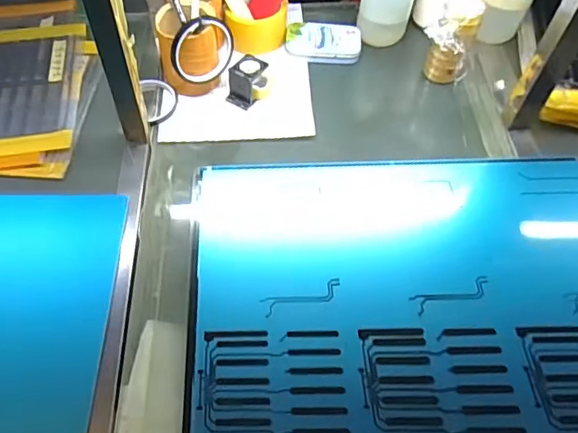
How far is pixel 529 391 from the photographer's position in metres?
0.511

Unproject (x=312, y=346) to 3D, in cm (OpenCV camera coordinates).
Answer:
(2.2, 13.3, 51.7)

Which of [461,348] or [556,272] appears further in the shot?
[556,272]

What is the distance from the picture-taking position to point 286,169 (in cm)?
65.1

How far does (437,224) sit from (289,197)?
0.177 metres

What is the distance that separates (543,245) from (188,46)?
49.7cm

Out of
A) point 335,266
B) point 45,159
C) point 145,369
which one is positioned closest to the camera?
point 145,369

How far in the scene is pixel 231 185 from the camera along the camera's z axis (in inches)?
24.69

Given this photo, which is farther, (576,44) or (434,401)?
(576,44)

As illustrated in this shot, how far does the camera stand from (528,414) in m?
0.499

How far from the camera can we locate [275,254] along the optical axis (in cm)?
57.5

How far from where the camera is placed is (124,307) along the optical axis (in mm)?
529

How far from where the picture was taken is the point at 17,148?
635 millimetres

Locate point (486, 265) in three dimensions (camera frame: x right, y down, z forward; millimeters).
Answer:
(215, 55, 587)

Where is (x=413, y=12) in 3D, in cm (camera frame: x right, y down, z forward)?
(18.9, -31.6, 80.8)

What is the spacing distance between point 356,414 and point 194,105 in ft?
1.513

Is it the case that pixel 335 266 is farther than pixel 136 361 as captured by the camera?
Yes

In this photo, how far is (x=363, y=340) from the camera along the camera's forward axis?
525 mm

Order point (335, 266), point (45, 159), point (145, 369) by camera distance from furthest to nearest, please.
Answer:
point (45, 159), point (335, 266), point (145, 369)

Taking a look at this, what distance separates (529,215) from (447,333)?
0.199m

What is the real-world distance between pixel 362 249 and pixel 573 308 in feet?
0.736

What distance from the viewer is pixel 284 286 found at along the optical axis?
55.4 centimetres

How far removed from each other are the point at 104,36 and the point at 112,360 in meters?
0.342
